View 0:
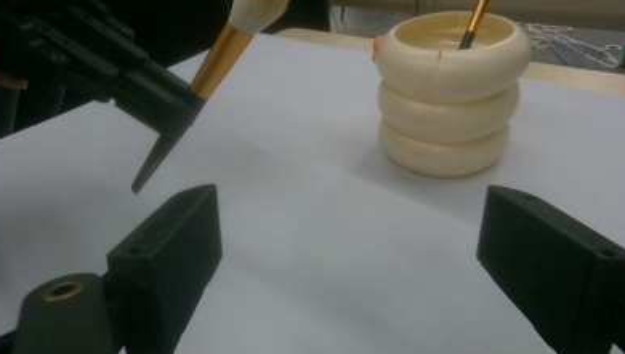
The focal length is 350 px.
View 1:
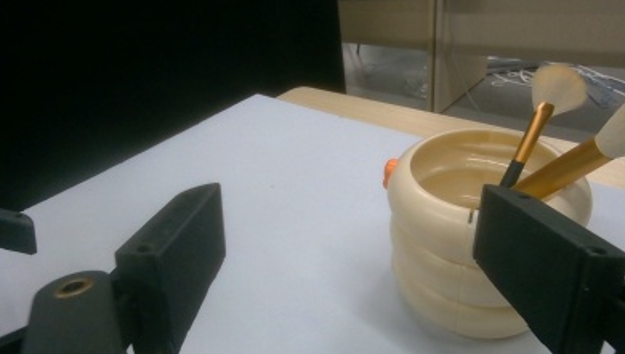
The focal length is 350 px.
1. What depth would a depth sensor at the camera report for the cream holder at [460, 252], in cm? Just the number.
17.0
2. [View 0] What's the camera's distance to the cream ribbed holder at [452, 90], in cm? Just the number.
21.9
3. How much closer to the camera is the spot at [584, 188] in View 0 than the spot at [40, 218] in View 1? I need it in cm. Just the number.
16.1
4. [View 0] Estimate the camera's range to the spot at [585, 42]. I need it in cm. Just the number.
185.2
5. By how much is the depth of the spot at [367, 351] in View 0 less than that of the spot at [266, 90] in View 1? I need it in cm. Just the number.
128.1
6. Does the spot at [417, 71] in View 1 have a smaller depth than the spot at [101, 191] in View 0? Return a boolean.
False
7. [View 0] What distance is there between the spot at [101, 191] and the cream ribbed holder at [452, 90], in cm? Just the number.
31.2
